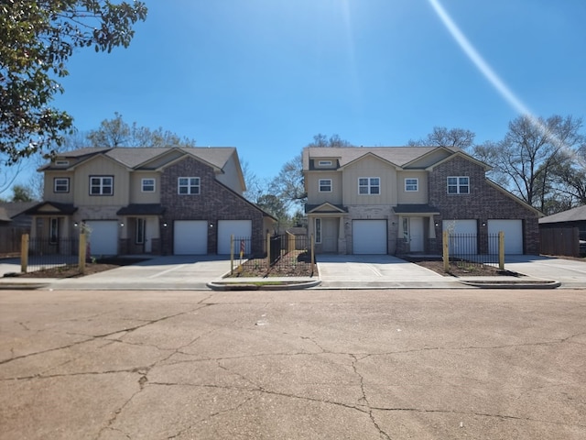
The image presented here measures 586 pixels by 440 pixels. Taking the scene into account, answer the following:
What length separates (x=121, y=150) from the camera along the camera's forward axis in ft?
103

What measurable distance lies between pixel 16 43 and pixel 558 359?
29.2ft

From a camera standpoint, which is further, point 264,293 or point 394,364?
point 264,293

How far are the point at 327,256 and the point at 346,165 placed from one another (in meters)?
6.57

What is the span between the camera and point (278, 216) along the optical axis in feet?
169

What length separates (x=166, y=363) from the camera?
527cm

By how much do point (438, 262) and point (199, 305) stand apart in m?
14.2

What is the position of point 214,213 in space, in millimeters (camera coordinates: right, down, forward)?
(-5274, -463, 26625)

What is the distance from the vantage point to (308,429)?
11.5ft

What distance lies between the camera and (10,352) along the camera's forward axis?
573 centimetres

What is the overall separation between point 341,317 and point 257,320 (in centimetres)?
176

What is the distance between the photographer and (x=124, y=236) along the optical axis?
26547mm

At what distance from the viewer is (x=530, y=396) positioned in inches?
168

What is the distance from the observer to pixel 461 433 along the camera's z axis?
3457mm

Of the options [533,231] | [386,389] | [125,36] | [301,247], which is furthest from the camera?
[301,247]

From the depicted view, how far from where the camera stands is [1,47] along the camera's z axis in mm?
5266

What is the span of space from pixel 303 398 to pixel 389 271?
14.0 m

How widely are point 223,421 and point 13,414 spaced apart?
2.06m

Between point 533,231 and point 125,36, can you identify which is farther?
point 533,231

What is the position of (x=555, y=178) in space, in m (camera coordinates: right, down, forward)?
(30.12, -4.78, 45.38)

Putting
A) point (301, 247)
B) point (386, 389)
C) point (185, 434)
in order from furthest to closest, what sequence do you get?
point (301, 247), point (386, 389), point (185, 434)

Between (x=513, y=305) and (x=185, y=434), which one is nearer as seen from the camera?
(x=185, y=434)

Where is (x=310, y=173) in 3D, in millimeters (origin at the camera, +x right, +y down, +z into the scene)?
(1280, -3314, 28328)
